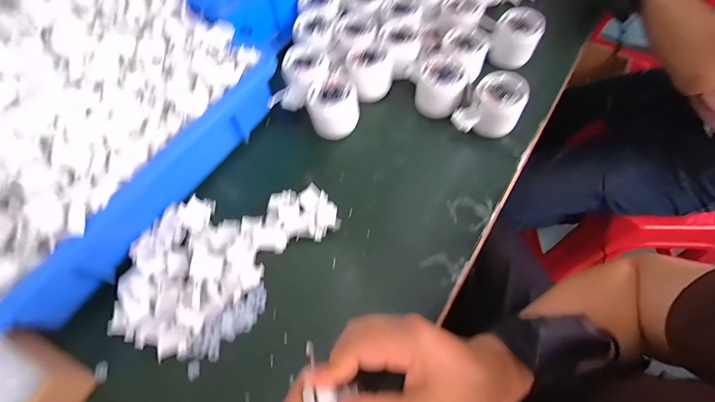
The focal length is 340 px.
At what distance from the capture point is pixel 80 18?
1.214 feet

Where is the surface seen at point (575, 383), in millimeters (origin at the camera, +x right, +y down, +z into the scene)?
(200, 167, 315)

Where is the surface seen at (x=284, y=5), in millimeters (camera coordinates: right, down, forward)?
(-103, -274, 482)

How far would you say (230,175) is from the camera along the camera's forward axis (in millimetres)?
430

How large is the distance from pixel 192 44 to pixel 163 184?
175 millimetres

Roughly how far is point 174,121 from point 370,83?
23.4 cm

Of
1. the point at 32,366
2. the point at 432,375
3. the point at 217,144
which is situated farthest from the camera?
the point at 217,144

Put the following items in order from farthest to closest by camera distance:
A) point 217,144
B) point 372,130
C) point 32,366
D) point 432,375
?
point 372,130, point 217,144, point 32,366, point 432,375

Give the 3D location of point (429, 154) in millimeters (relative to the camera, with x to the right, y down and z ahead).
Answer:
(88, -57, 422)

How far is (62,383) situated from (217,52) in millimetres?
358

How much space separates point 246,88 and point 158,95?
3.95 inches

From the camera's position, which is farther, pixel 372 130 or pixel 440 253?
pixel 372 130

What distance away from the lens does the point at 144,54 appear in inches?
16.07

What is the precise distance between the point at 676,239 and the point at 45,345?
1.03 metres

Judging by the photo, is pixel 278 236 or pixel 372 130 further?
pixel 372 130

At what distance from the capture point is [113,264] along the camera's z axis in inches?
13.53

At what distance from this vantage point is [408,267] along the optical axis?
367 millimetres

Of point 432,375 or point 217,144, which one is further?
point 217,144

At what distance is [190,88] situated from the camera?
370 millimetres

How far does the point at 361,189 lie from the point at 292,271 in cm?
12.1

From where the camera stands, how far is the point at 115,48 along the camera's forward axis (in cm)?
38.5

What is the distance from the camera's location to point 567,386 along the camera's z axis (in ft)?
1.04

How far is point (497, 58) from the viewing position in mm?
475
